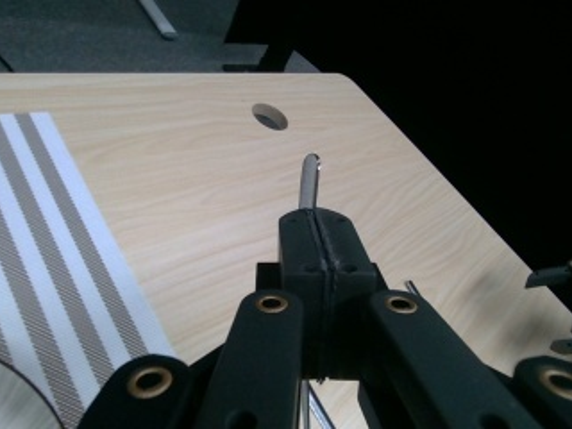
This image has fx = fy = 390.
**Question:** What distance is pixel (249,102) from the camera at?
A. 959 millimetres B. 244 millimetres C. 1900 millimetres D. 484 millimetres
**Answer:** D. 484 millimetres

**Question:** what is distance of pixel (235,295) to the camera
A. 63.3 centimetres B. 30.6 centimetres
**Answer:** B. 30.6 centimetres

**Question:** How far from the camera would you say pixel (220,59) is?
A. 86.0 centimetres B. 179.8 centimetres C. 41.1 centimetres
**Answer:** B. 179.8 centimetres

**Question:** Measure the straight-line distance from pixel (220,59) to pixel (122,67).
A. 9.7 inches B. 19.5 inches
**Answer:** B. 19.5 inches

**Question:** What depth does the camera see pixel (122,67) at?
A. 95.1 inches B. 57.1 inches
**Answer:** B. 57.1 inches

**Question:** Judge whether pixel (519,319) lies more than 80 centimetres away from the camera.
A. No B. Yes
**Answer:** A. No

